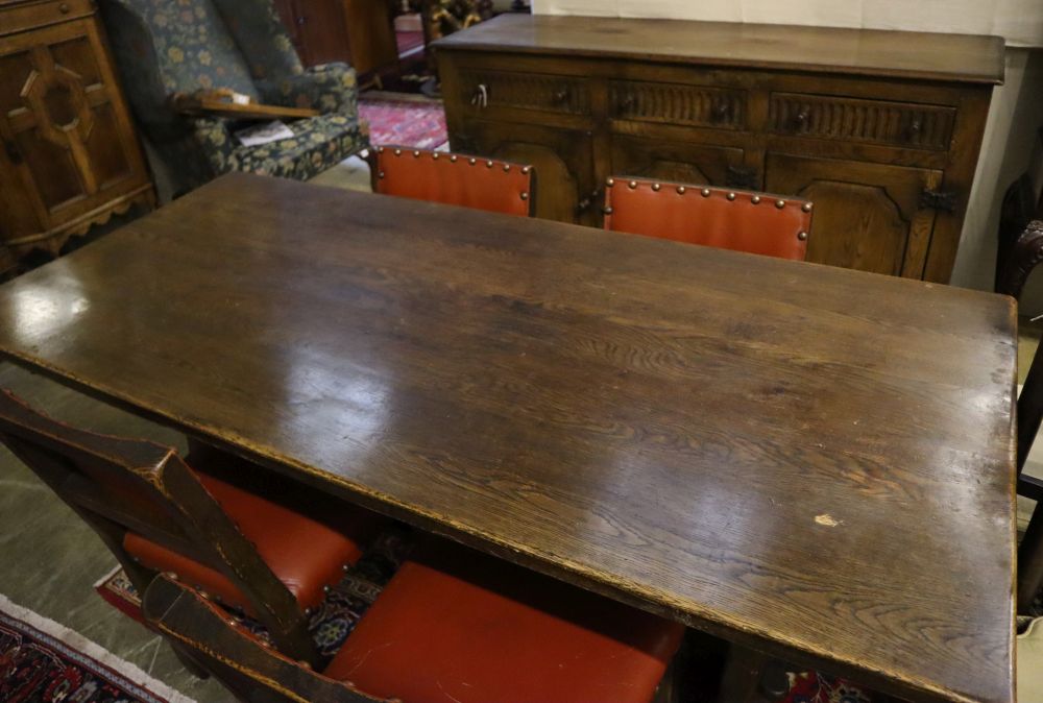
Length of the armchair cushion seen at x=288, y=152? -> ~0.55 meters.
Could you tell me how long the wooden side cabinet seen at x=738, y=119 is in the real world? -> ~1.28 meters.
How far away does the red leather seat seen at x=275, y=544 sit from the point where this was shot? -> ~1.60 meters.
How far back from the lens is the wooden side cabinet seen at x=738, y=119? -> ~2.36 meters.
